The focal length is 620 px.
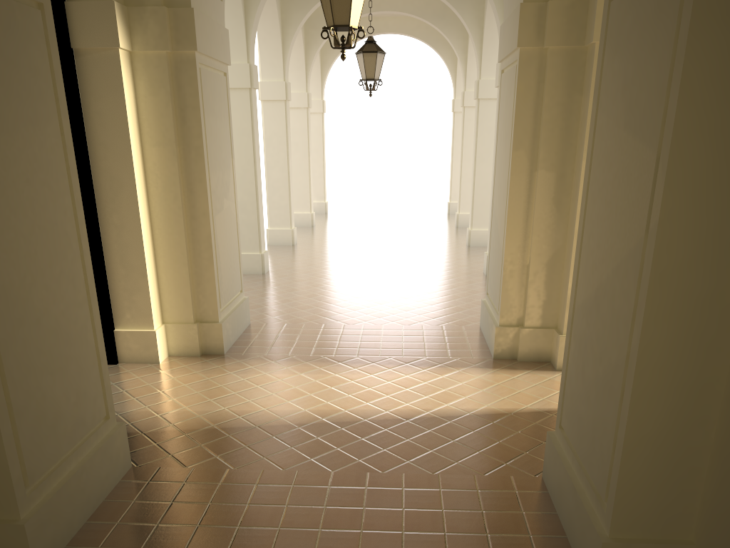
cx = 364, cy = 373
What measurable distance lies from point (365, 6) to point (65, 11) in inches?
542

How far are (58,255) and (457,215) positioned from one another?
17000mm

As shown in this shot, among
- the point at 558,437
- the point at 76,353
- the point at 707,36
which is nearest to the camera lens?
the point at 707,36

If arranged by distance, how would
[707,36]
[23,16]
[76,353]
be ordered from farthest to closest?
[76,353] → [23,16] → [707,36]

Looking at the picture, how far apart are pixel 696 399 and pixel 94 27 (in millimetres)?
6780

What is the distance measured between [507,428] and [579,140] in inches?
133

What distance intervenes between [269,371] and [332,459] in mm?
2417

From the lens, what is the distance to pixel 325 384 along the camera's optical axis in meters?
7.20

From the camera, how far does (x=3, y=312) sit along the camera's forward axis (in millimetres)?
3691

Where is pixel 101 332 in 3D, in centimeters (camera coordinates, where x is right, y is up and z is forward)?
(-207, 33, 491)

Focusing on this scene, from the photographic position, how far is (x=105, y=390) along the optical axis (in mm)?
4997

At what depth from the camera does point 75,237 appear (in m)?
4.49

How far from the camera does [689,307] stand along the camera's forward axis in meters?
3.20

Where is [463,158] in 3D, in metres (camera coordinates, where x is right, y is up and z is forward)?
(3.06, 6.65, 19.33)

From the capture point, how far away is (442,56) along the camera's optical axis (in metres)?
21.8

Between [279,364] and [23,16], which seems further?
[279,364]

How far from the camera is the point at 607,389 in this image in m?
3.76

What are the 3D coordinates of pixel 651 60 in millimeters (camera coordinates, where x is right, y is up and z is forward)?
(1460, 1593, 3177)

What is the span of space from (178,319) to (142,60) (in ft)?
9.81

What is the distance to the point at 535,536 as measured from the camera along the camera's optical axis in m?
4.43

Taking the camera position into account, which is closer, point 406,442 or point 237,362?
point 406,442

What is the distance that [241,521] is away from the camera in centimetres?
461

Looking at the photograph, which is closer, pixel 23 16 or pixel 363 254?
pixel 23 16
